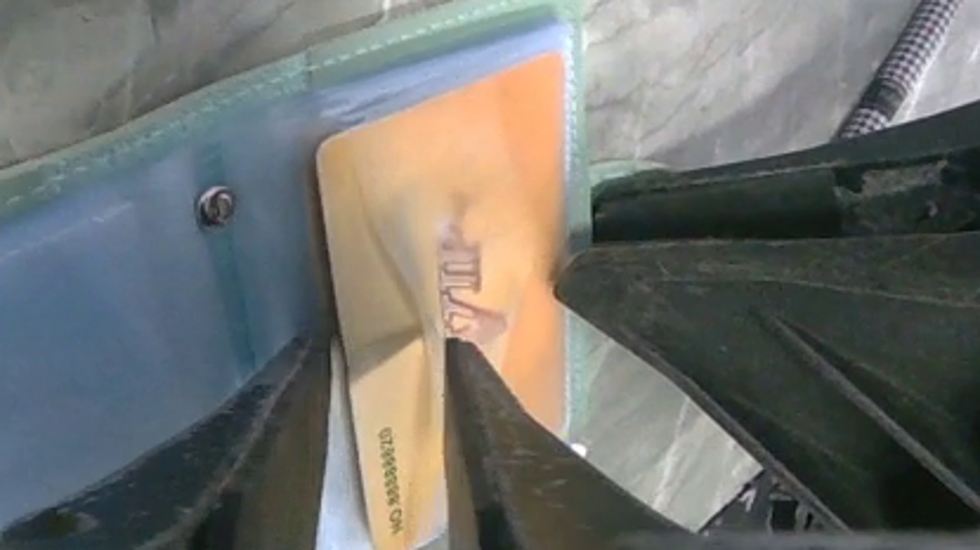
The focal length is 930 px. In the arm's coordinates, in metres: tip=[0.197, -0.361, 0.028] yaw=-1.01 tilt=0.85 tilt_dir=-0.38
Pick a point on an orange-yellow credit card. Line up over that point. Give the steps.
Orange-yellow credit card: pixel (442, 194)
Where the gripper would land: (384, 339)
Gap right in the picture ≈ 0.014 m
Gap up in the picture ≈ 0.022 m
Picture right, in the arm's axes = (cos(yaw), sin(yaw)) = (cos(-1.01), sin(-1.01)) = (0.532, -0.847)
Picture up, in the arm's axes = (-sin(yaw), cos(yaw)) = (0.847, 0.532)
Move = gap right · picture right + gap up · picture up = 0.014 · (0.532, -0.847) + 0.022 · (0.847, 0.532) = (0.026, 0.000) m
Target = tip + move = (0.197, -0.361) + (0.026, 0.000) = (0.223, -0.361) m
Distance to move = √(0.026² + 0.000²) = 0.026 m
Lined up before moving (within 0.02 m)? 0.026 ≥ 0.02, so no
